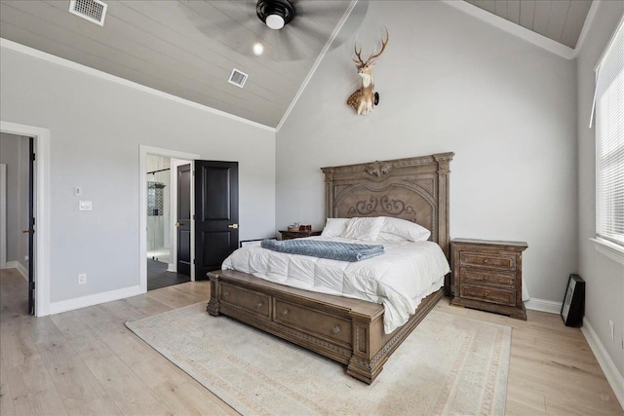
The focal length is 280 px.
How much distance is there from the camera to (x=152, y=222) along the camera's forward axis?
22.6ft

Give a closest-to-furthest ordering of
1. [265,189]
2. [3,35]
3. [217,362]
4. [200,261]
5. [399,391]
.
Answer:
[399,391] < [217,362] < [3,35] < [200,261] < [265,189]

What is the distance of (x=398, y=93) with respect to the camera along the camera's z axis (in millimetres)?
4270

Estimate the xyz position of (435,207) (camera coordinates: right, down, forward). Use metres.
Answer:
(1.72, -0.01, 3.88)

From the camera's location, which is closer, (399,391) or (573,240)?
(399,391)

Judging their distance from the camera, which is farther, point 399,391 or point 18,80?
point 18,80

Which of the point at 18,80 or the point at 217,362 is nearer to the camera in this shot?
the point at 217,362

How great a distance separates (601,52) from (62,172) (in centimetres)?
548

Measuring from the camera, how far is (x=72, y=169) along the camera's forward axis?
3.39m

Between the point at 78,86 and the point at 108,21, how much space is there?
0.87 metres

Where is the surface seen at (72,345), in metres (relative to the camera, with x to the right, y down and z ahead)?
(-2.12, 1.22, 2.46)

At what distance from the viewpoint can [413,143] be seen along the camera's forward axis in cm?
414

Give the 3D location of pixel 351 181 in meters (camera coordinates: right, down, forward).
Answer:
(0.68, -0.45, 4.77)

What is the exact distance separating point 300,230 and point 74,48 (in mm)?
3928

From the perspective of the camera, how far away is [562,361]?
83.9 inches

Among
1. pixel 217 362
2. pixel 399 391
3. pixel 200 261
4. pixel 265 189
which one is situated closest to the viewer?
pixel 399 391

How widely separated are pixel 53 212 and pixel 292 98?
13.8 ft

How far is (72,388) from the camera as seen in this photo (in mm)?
1872

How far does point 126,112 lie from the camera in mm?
3848

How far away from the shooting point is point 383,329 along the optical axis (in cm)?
207

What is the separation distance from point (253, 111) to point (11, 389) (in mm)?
4754

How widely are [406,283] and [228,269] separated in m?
1.96

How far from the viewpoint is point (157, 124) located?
418 cm
